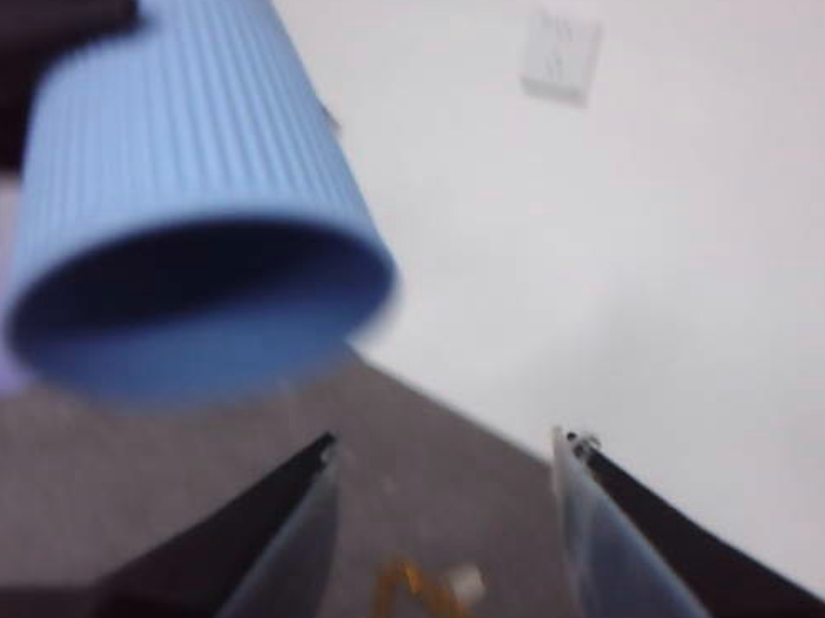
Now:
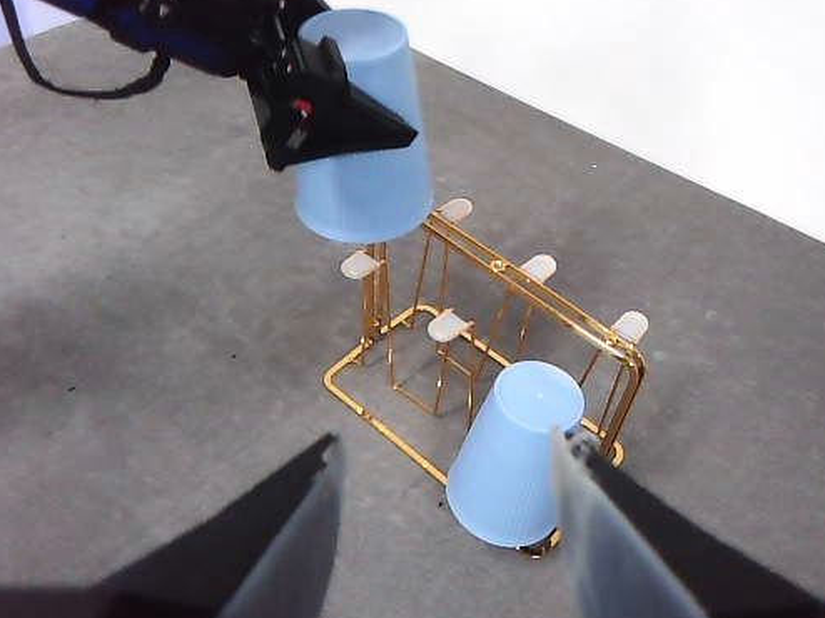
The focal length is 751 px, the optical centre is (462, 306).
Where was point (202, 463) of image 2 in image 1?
out of view
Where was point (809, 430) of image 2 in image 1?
out of view
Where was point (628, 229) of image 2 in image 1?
hidden
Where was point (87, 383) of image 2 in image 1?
out of view
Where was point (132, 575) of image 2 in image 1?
on the gripper
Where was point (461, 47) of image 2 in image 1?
[479, 405]
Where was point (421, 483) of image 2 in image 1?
out of view
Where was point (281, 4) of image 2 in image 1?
moved
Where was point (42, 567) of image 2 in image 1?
out of view
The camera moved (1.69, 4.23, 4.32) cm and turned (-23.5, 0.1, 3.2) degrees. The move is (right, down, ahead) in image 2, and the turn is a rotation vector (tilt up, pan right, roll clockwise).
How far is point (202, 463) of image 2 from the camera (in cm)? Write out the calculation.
Match in image 1: out of view, so can't triangulate
Depth ≈ 55.2 cm
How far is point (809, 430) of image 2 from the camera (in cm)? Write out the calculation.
Match in image 1: out of view, so can't triangulate
Depth ≈ 64.1 cm
